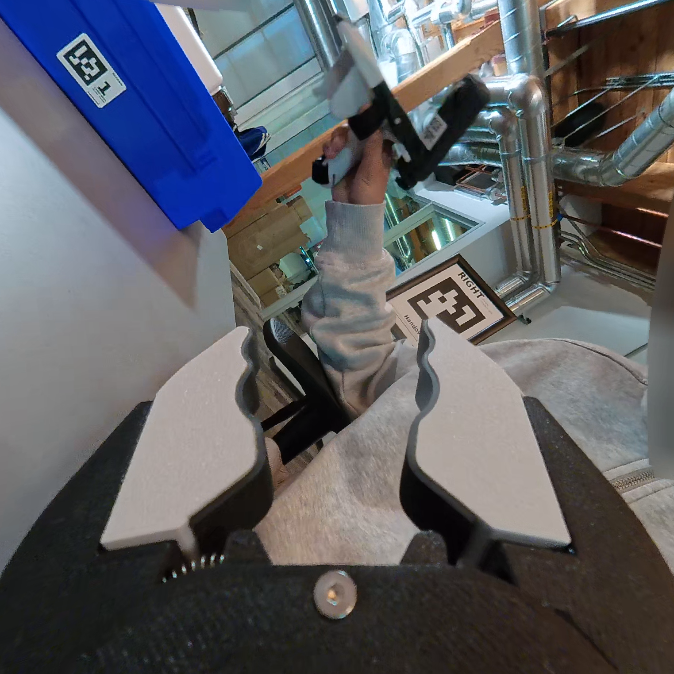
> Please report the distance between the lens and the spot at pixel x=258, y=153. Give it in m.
about 2.006 m
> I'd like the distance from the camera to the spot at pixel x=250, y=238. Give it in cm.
about 447.1 cm
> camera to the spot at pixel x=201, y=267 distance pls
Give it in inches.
about 15.0 in
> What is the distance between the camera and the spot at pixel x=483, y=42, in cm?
about 263.4 cm
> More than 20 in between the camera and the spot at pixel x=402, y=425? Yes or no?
no
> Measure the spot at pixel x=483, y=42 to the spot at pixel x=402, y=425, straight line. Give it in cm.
about 333.2 cm
